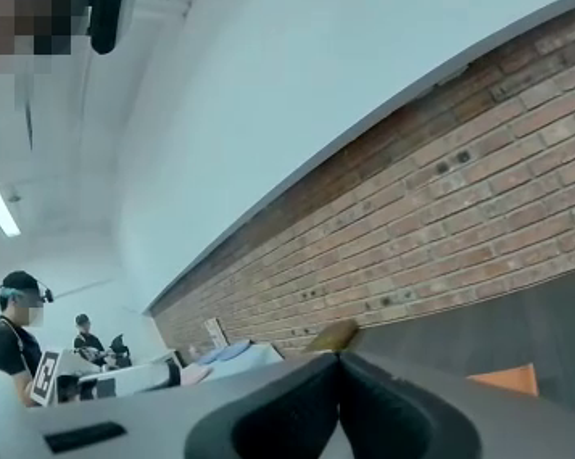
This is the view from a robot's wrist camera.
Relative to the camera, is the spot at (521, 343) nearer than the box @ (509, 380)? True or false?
false

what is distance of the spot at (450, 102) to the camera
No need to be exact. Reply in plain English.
Looks like 54 cm.

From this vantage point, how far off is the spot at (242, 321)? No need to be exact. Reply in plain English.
Roughly 161 cm.

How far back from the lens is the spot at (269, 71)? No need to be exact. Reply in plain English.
It's 83 cm away.

